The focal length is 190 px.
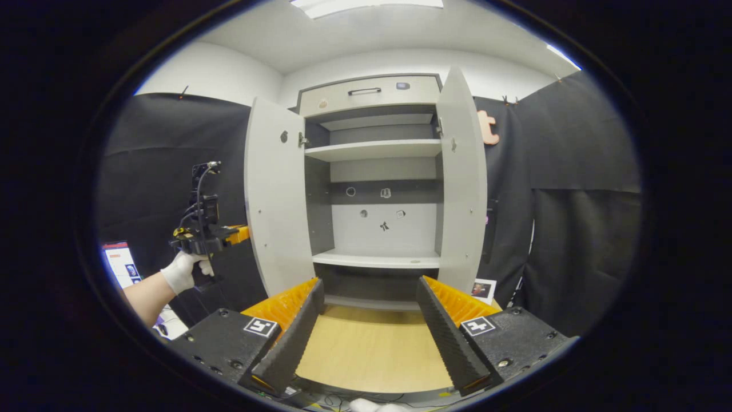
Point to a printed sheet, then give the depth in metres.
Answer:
(482, 290), 0.655 metres

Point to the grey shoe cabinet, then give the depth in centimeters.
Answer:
(377, 150), 60.1 centimeters

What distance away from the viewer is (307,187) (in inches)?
26.30

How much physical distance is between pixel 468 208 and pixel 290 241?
19.95 inches

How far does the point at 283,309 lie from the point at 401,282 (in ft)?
2.76

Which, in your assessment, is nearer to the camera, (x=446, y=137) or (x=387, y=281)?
(x=446, y=137)

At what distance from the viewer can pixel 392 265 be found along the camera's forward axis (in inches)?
24.45

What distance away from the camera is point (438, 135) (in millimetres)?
559

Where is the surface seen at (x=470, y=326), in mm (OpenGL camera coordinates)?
(52, -67, -63)

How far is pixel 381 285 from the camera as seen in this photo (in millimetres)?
828

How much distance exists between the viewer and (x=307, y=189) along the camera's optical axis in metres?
0.67

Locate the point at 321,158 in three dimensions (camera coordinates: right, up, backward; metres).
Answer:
(-0.195, 0.247, -0.728)

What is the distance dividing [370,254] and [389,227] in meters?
0.19

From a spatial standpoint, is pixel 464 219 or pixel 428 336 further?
pixel 428 336

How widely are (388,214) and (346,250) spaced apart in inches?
11.45

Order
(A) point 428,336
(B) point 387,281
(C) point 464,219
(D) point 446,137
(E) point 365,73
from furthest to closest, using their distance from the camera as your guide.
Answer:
(E) point 365,73 → (B) point 387,281 → (A) point 428,336 → (D) point 446,137 → (C) point 464,219

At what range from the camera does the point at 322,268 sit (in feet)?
2.64

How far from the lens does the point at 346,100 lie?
53.0cm

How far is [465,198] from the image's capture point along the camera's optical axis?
0.35m

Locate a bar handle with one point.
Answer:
(365, 91)
